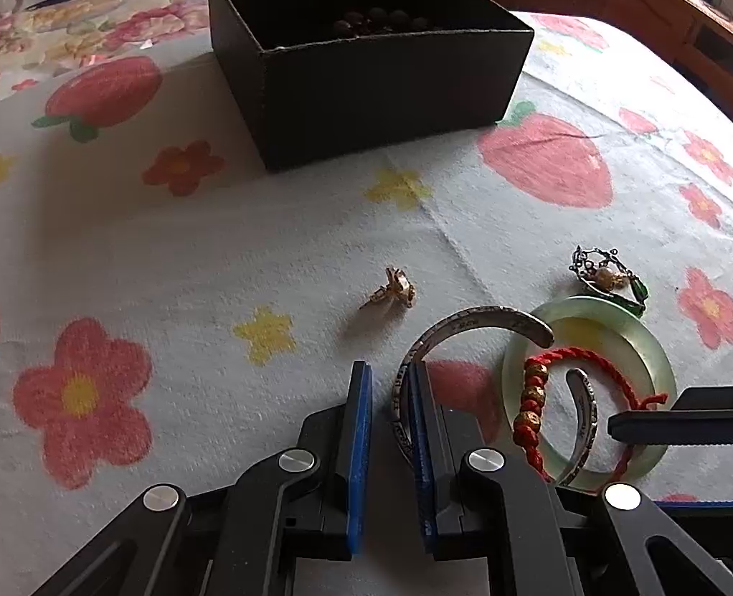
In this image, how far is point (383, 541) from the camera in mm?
108

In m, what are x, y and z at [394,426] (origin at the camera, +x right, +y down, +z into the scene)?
(0.008, 0.037, 0.123)

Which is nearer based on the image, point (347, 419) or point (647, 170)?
point (347, 419)

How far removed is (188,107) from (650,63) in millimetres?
397

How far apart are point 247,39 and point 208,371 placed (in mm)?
116

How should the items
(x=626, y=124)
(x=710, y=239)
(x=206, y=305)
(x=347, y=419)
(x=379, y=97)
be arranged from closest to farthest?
(x=347, y=419) → (x=206, y=305) → (x=379, y=97) → (x=710, y=239) → (x=626, y=124)

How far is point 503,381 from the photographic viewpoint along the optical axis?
0.436 ft

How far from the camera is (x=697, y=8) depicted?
0.758m

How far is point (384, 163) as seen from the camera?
0.600ft

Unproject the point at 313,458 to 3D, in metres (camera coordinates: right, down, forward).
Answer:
(-0.010, 0.031, 0.081)

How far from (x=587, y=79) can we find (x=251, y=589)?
33.3 cm

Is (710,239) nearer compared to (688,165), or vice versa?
(710,239)

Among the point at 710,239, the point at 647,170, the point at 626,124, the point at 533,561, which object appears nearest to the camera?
the point at 533,561

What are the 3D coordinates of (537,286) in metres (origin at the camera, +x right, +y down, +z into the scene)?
(0.064, -0.004, 0.157)

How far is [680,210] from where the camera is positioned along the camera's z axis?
0.637ft

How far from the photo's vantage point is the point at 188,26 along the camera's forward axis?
76.5 centimetres

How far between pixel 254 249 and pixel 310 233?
0.070 ft

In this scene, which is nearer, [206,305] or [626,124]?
[206,305]

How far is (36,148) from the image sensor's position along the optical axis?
0.563 ft

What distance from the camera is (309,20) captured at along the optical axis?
0.223m

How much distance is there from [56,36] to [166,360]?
112.7 centimetres

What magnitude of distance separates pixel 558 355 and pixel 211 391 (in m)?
0.113

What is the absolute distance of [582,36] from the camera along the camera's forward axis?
0.308 meters
